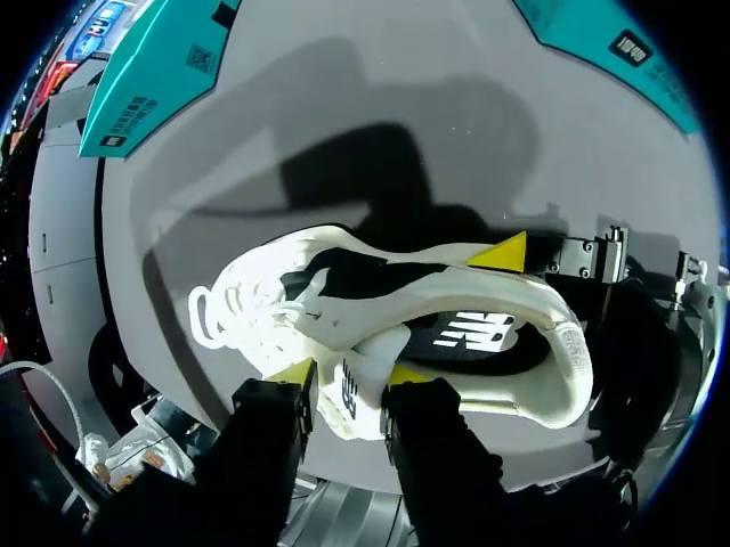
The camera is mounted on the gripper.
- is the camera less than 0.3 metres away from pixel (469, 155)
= yes
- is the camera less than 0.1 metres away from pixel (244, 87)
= no
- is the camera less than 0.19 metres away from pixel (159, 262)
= no
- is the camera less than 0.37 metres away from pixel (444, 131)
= yes
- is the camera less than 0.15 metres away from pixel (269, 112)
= no
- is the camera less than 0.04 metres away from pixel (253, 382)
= no
